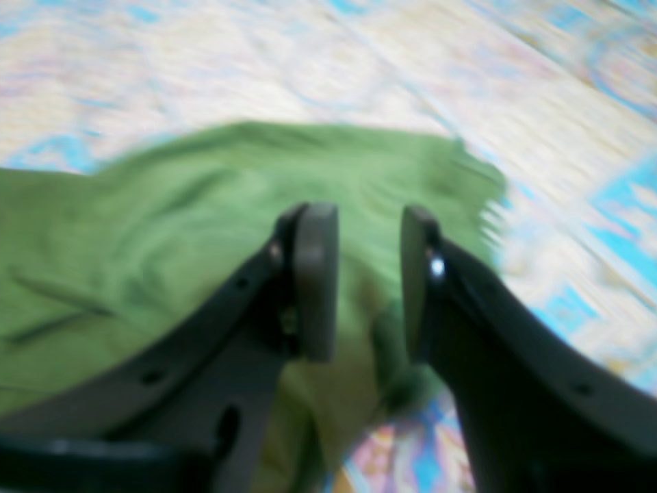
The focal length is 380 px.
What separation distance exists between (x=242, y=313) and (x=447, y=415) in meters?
0.15

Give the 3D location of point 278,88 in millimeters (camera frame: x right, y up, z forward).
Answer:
(-41, 134, 322)

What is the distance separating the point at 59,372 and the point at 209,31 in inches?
12.83

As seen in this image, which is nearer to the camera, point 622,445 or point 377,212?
point 622,445

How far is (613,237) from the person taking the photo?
0.647 feet

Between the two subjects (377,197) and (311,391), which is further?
(377,197)

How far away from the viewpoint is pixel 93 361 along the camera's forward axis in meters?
0.25

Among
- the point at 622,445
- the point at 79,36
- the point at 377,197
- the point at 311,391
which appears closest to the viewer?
the point at 622,445

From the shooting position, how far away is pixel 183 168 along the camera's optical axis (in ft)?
0.99

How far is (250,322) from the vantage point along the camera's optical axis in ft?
0.26

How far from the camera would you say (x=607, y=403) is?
0.05m

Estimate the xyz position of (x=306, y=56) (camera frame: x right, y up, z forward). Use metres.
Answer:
(-0.018, 0.167, 0.333)

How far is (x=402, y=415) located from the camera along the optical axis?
7.12 inches

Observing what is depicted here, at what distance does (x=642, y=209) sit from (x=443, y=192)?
11.4 cm

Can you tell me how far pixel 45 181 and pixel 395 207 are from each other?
0.30 meters

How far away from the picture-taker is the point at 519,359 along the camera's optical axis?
5.8 cm

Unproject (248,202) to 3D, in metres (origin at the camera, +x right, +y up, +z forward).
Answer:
(-0.056, 0.031, 0.273)

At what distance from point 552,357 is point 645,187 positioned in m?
0.22

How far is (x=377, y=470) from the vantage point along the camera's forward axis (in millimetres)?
181

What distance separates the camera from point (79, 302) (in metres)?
0.27

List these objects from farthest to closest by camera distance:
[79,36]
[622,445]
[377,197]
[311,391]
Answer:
1. [79,36]
2. [377,197]
3. [311,391]
4. [622,445]

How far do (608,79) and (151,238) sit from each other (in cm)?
33.8
